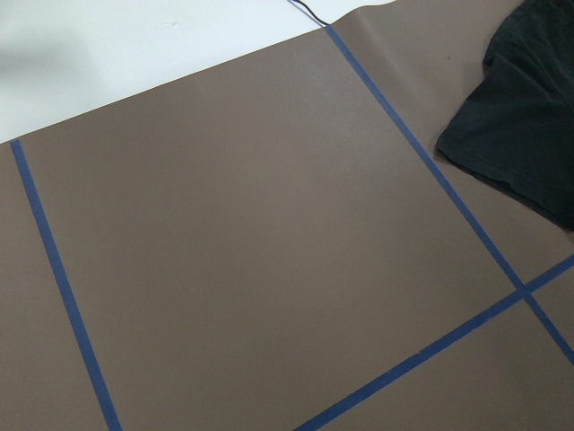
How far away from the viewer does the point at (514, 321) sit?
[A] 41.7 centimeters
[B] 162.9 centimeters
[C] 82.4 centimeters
[A] 41.7 centimeters
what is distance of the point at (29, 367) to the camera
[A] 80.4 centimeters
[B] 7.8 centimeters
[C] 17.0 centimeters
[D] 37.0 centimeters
[D] 37.0 centimeters
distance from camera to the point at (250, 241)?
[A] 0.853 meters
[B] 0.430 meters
[B] 0.430 meters
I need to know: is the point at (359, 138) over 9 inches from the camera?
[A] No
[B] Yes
[B] Yes
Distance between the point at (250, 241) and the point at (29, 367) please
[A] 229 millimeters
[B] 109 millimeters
[A] 229 millimeters
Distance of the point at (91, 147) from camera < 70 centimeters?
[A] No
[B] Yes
[B] Yes
